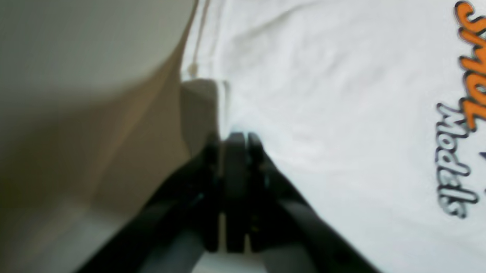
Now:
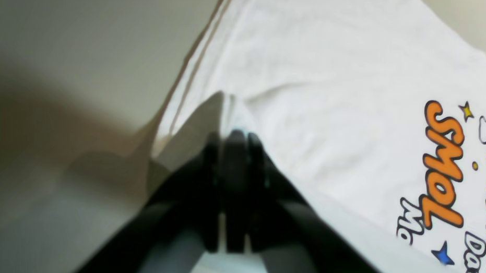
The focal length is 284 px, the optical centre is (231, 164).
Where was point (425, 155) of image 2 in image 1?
[460, 58]
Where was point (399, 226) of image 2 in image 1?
[439, 133]
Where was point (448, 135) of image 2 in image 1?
[483, 35]
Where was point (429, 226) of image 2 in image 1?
[473, 129]
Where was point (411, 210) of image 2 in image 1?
[450, 115]
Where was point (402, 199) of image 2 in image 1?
[438, 105]
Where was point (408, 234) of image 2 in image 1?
[451, 139]
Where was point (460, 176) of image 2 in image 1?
out of view
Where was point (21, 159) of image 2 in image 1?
[69, 101]
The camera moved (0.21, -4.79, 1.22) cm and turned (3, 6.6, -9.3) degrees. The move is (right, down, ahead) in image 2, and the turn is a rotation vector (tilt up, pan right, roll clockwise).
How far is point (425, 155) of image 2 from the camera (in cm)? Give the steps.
Same point in image 1: (460, 58)
Lens distortion: small
Without the rotation = (460, 58) rotated by (-3, -6.6, 9.3) degrees = (419, 114)
Shift in y = 114 - 155 = -41 px
Pixels from centre = 114 - 164 = -50 px
Depth = (focal length * move down - pixels from centre * move ahead) / shift = (284 * (-4.79) - (-50) * 1.22) / (-41) = (-1360.36 - (-61)) / (-41) = -1299.36 / (-41) = 31.7 cm
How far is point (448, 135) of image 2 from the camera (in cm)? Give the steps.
Same point in image 1: (483, 35)
Lens distortion: too large to triangulate
Depth ~ 33.0 cm
